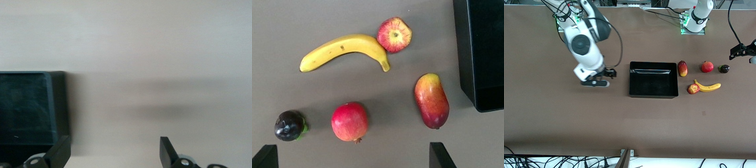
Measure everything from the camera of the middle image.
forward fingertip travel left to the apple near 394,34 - 34 cm
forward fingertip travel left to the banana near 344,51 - 36 cm
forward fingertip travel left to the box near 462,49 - 36 cm
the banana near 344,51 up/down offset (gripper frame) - up: 3 cm
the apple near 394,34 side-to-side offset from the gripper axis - right: 5 cm
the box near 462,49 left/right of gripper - right
